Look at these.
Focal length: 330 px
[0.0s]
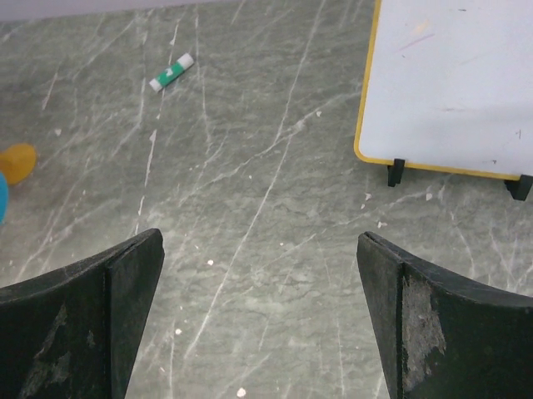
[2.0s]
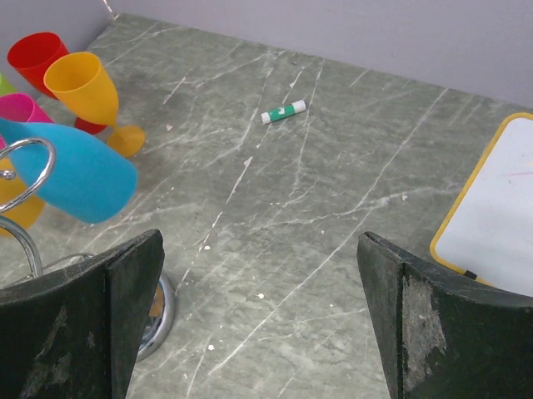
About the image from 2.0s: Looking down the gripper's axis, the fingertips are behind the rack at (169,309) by 84mm.
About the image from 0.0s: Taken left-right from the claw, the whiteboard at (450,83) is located 211mm right.
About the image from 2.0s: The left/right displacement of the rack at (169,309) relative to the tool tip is 140mm left.
